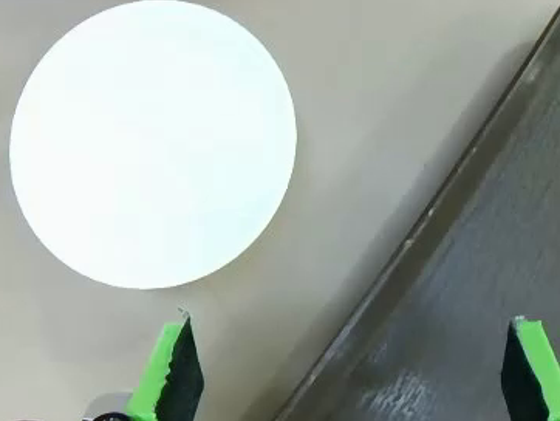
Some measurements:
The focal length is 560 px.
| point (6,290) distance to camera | 0.248m. |
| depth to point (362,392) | 0.242m. |
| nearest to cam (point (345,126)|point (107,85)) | Point (107,85). |
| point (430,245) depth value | 0.244m. |
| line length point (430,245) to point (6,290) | 0.200m. |
